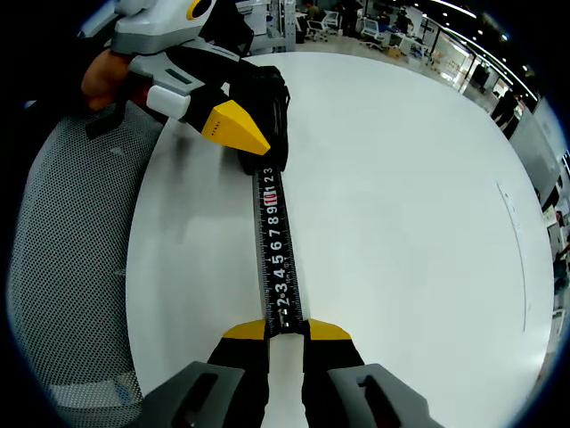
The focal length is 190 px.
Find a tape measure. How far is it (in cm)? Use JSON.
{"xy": [280, 287], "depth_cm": 11.6}
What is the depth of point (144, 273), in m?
0.138
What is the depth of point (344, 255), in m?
0.142
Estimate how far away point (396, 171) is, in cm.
17.1
